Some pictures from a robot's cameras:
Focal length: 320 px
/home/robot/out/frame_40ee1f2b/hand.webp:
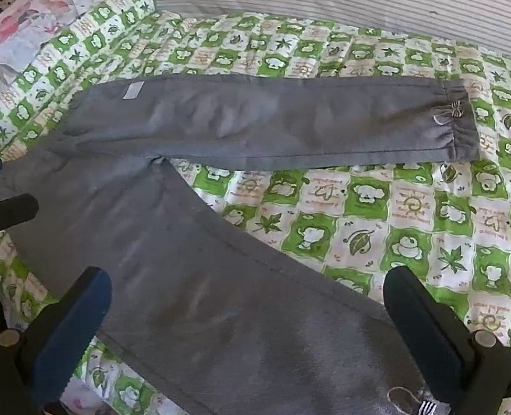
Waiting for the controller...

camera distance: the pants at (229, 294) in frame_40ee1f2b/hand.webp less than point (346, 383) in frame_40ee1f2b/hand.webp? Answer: nope
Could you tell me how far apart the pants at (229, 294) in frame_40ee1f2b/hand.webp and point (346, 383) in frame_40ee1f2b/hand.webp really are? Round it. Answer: I get 11 cm.
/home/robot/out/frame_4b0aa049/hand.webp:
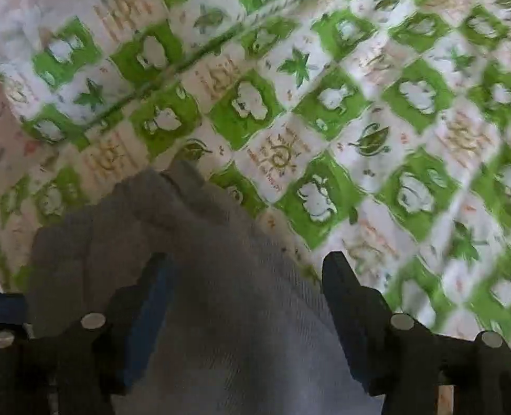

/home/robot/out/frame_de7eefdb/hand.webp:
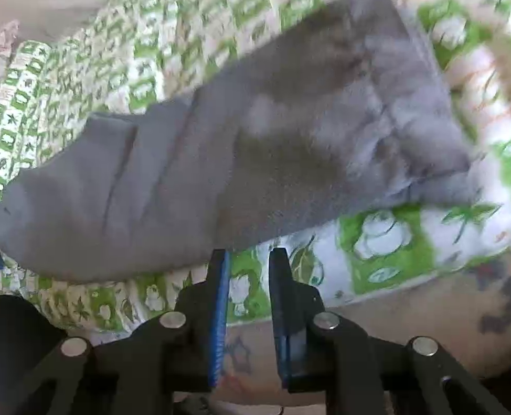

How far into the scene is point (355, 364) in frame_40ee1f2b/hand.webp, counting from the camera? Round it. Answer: About 18 cm from the camera.
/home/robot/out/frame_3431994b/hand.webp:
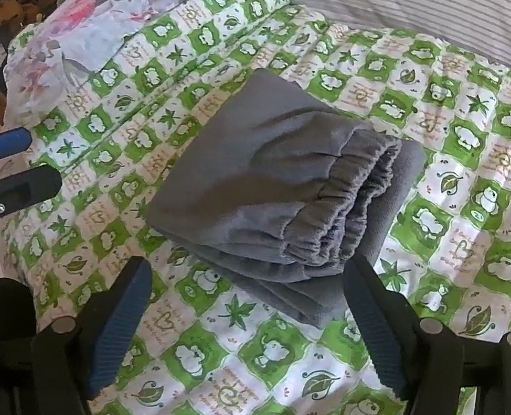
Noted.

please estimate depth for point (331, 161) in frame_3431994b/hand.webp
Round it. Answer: Roughly 20 cm from the viewpoint.
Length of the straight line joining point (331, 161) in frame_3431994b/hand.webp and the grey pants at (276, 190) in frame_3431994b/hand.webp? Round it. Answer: Straight line: 4 cm.
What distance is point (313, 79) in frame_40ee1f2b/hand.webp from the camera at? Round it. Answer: Approximately 38 cm.
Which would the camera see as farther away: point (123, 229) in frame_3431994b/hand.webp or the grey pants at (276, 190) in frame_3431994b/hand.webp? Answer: Point (123, 229) in frame_3431994b/hand.webp is deeper.
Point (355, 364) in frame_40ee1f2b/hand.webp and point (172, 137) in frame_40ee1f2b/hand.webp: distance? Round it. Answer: Approximately 30 cm.
